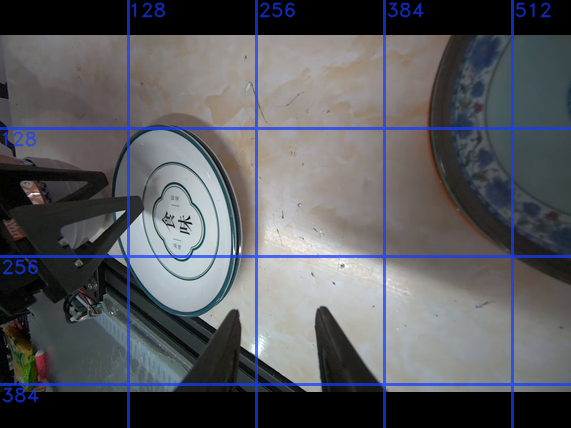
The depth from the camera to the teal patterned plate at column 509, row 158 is 9.5 centimetres.
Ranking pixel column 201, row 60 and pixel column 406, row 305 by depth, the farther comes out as pixel column 201, row 60.
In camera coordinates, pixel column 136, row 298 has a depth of 28.7 centimetres.
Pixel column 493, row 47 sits 8.9 centimetres from the camera.
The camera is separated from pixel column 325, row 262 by 15.8 centimetres.
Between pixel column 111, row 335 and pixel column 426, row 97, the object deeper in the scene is pixel column 111, row 335.
